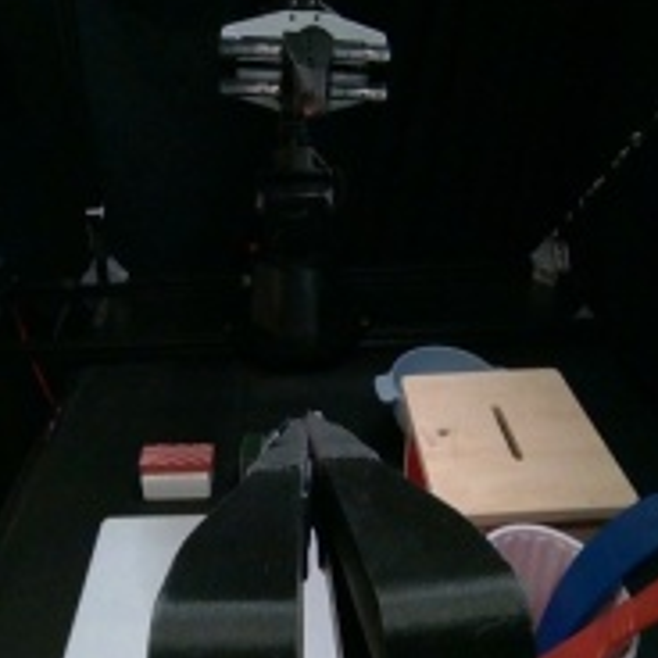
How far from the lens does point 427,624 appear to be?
7.1 cm

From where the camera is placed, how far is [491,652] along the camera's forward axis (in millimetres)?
71

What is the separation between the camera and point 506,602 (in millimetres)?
73

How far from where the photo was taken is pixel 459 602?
0.238ft

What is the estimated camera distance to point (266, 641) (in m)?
0.068
